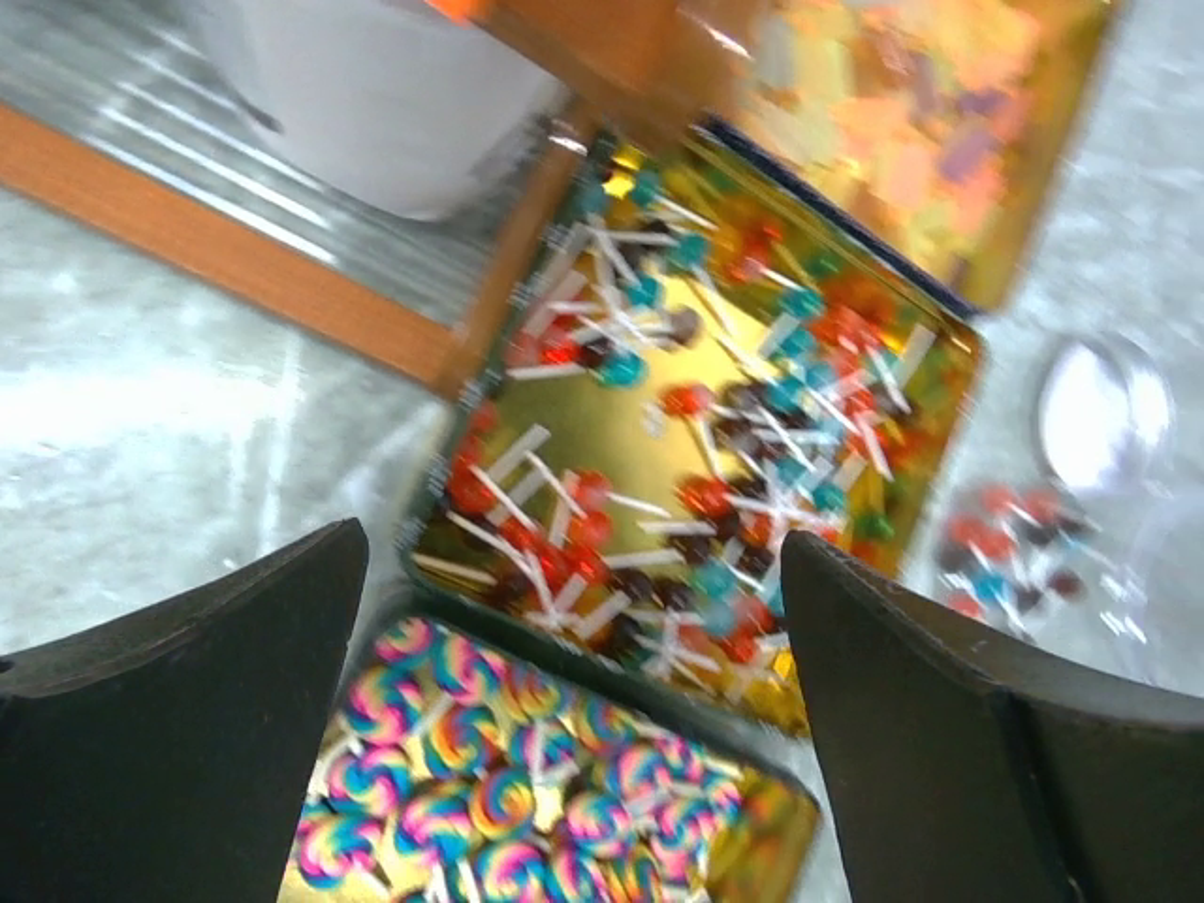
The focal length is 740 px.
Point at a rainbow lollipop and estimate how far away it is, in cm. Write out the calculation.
Location: (503, 794)
Endpoints: (502, 768), (502, 839)
Size in pixels = 839 − 768 = 71 px
Physical size ≈ 2.4 cm
Distance from the camera = focal length × physical size ÷ size in pixels = 740 × 2.4 ÷ 71 = 25.0 cm
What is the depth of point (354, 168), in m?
0.212
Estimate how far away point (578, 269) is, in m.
0.265
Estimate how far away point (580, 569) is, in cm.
26.7
